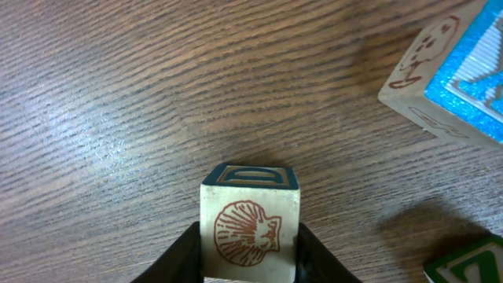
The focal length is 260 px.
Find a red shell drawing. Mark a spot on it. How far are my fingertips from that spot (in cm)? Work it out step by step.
Where the fingertips would meet: at (248, 234), depth ≈ 9.5 cm
Red shell drawing: at (247, 230), depth ≈ 7.6 cm
Ahead = object depth - fingertip depth = 7.6 - 9.5 = -1.9 cm
Right of the fingertips ≈ 0.0 cm
Down from the fingertips ≈ -0.8 cm
Distance = √(ahead² + right² + down²) = √((-1.9)² + 0.0² + (-0.8)²) = 2.1 cm
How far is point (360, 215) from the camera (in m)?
0.101
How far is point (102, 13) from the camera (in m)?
0.101
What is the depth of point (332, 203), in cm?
10.2
